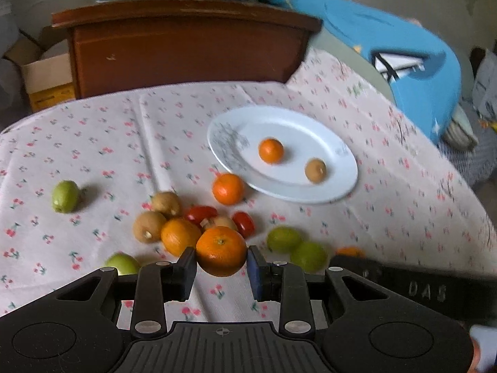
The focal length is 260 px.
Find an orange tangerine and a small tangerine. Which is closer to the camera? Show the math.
Orange tangerine: at (221, 250), depth ≈ 13.8 cm
Small tangerine: at (271, 150), depth ≈ 28.9 cm
Depths: 13.8 < 28.9
Answer: orange tangerine
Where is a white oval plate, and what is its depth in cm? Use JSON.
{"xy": [295, 125], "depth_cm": 37.7}
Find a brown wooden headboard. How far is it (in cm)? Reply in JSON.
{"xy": [182, 53], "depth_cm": 39.2}
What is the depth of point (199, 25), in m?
0.36
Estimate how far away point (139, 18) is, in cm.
31.6
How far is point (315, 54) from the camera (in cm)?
43.6
